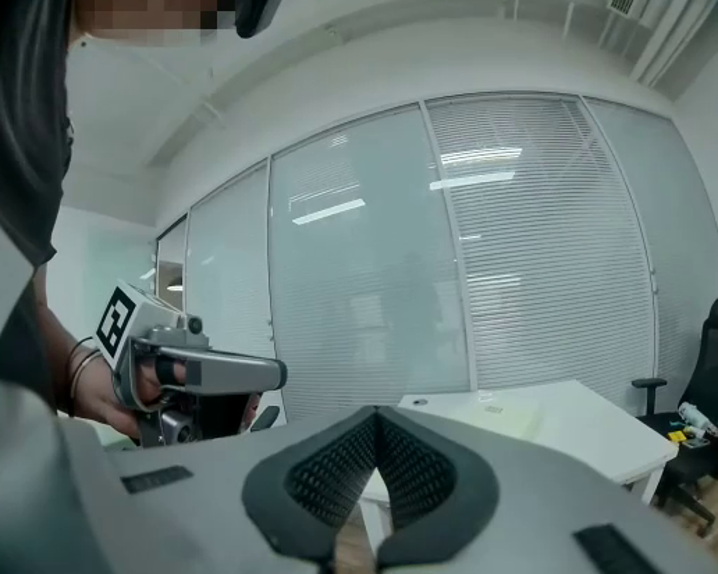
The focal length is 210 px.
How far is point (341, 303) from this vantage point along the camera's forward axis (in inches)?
40.42

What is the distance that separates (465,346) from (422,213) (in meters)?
0.634

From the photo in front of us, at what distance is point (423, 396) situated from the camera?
0.808 m

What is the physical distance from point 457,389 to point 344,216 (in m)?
0.996

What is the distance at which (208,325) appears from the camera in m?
1.406

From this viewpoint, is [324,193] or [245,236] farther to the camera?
[245,236]

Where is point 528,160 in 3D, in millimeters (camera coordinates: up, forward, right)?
(635, 753, 800)

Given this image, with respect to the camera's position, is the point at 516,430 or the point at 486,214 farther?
the point at 486,214

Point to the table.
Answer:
(590, 442)

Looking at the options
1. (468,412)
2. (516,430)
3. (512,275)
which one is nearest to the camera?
(516,430)

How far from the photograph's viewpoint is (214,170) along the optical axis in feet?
5.172

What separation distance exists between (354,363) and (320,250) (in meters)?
0.597

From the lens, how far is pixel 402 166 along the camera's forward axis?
3.197ft

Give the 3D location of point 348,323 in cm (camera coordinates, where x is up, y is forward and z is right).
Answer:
(-17.5, 100.6, -5.2)

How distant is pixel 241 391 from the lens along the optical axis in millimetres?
136

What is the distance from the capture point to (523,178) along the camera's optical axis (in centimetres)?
76.0

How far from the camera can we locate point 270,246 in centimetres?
122.2

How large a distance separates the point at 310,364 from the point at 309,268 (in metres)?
0.507
